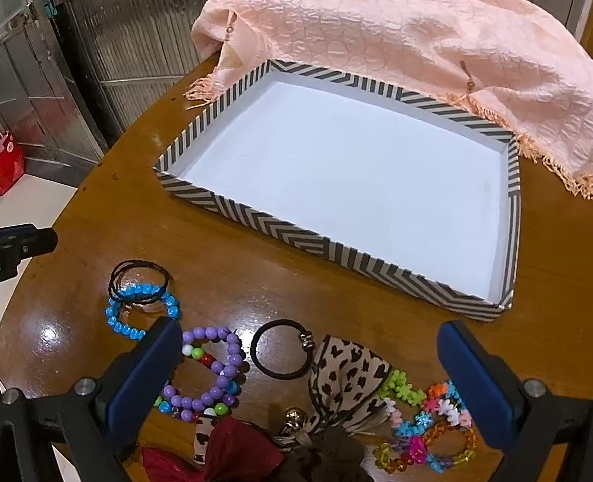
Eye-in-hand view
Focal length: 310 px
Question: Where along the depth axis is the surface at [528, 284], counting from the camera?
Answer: 8.8 in

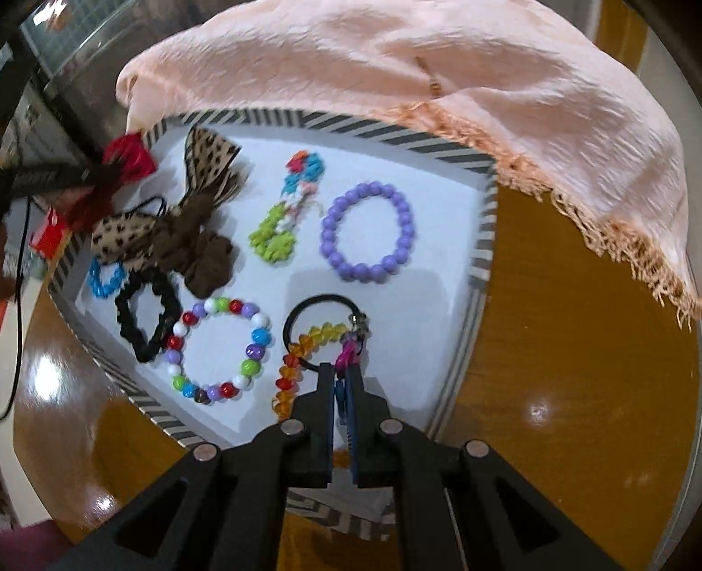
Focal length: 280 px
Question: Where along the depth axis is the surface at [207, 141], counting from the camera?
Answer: 7.1 in

